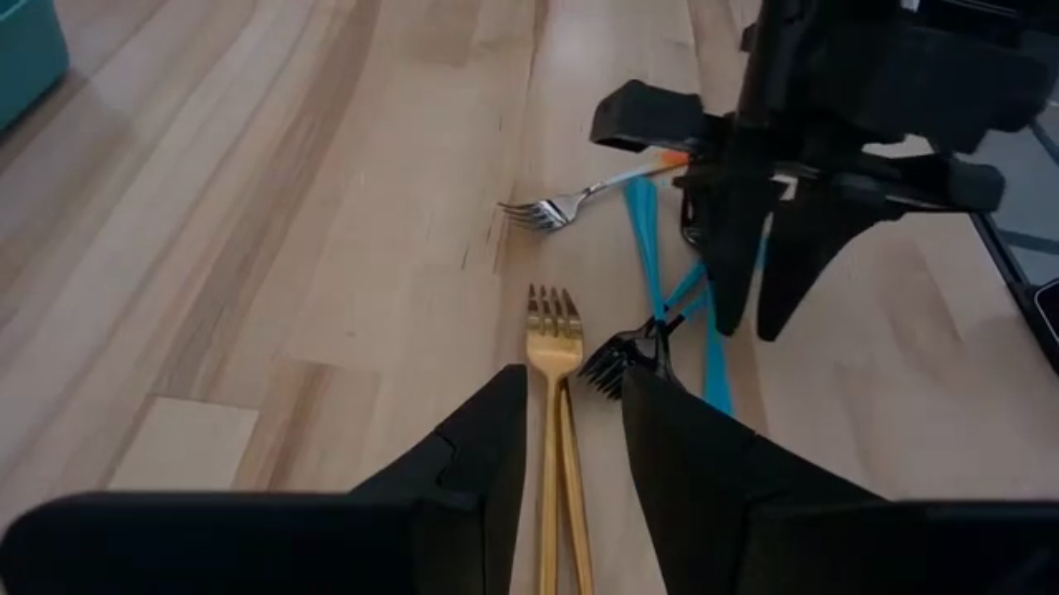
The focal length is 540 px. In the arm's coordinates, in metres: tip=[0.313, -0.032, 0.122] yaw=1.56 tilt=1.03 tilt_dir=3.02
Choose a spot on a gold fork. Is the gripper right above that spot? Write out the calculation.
Gold fork: pixel (553, 321)
Where the gripper would land: (501, 553)
Offset right in the picture ≈ 0.018 m
Offset up in the picture ≈ 0.099 m
Picture right, in the arm's axes = (cos(yaw), sin(yaw)) = (cos(1.56), sin(1.56)) = (0.011, 1.000)
Picture up, in the arm's axes = (-sin(yaw), cos(yaw)) = (-1.000, 0.011)
Move = offset right × picture right + offset up × picture up = 0.018 × (0.011, 1.000) + 0.099 × (-1.000, 0.011) = (-0.099, 0.019) m
Goal = tip + move = (0.313, -0.032) + (-0.099, 0.019) = (0.214, -0.013) m
Distance to move = √((-0.099)² + 0.019²) = 0.101 m
Lined up (within 0.02 m)? 0.101 ≥ 0.02, so no
